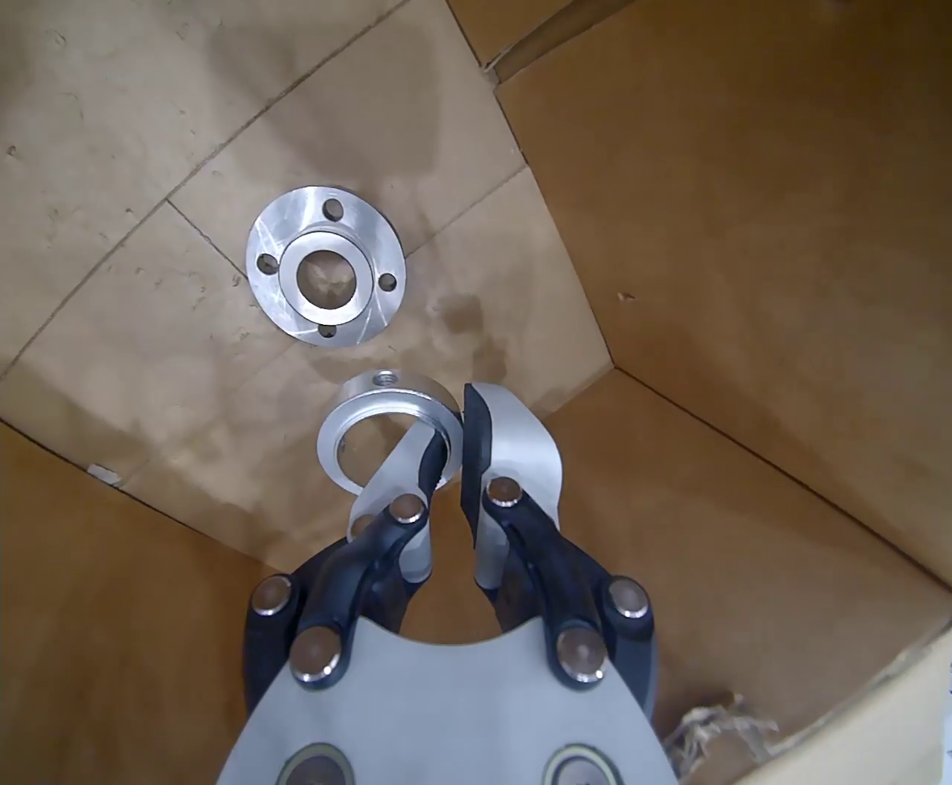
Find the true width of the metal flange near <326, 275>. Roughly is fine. It measures about 0.05 m.
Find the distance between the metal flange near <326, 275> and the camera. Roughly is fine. I'd say 0.13 m.
